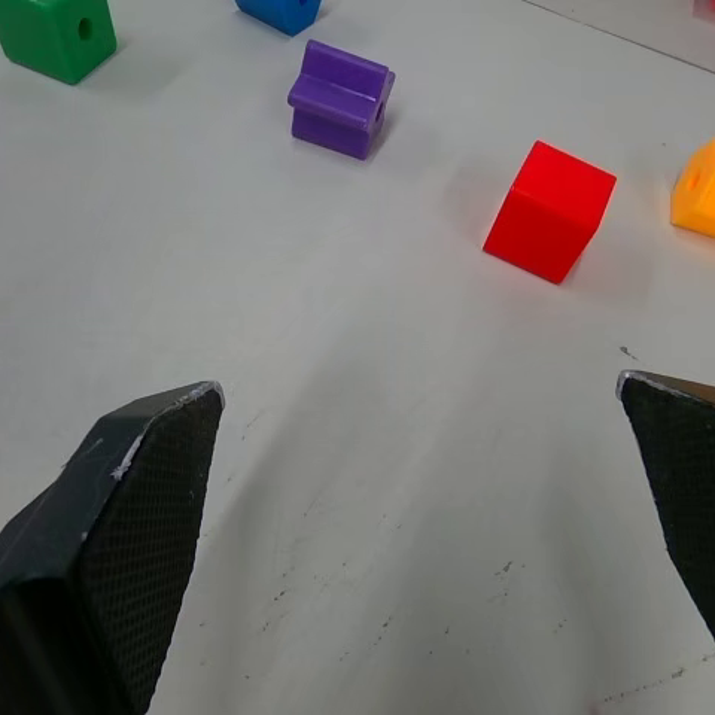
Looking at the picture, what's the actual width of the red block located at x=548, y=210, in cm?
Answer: 2.9 centimeters.
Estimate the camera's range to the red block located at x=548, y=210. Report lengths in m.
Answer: 0.183 meters.
